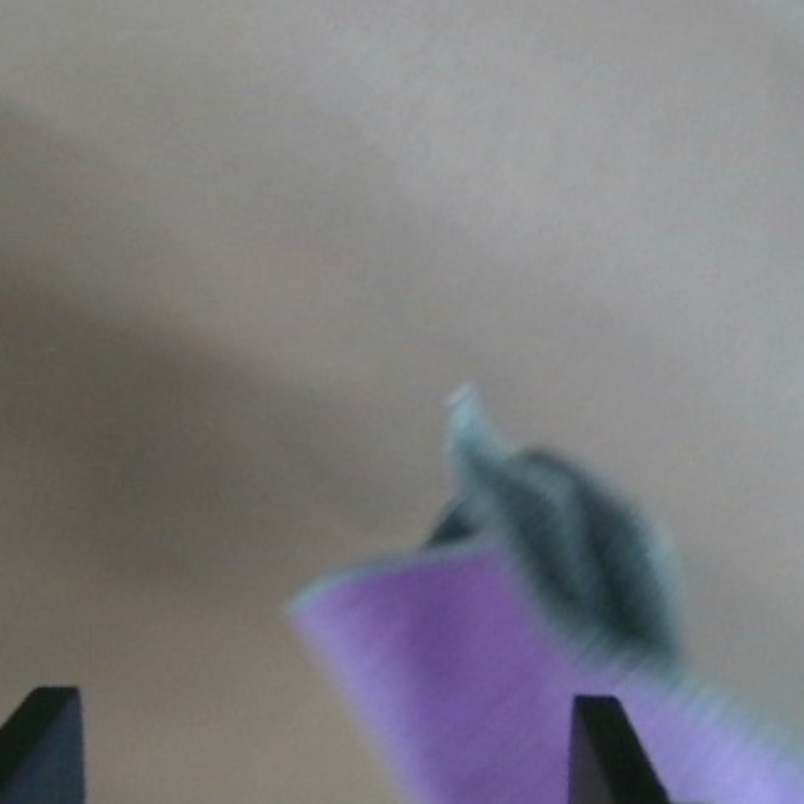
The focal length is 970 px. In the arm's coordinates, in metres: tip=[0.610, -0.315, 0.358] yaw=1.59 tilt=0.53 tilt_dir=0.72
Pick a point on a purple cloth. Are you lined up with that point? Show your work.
Purple cloth: pixel (437, 651)
Going straight down, the gripper lands at: (95, 204)
Offset right in the picture ≈ 0.052 m
Offset up in the picture ≈ -0.052 m
Picture right, in the arm's axes = (cos(yaw), sin(yaw)) = (cos(1.59), sin(1.59)) = (-0.019, 1.000)
Picture up, in the arm's axes = (-sin(yaw), cos(yaw)) = (-1.000, -0.019)
Move = offset right * picture right + offset up * picture up = 0.052 * (-0.019, 1.000) + (-0.052) * (-1.000, -0.019) = (0.051, 0.053) m
Target = tip + move = (0.610, -0.315) + (0.051, 0.053) = (0.661, -0.262) m
Length of the move = sqrt(0.051^2 + 0.053^2) = 0.074 m
Lined up (within 0.02 m)? 0.074 >= 0.02, so no
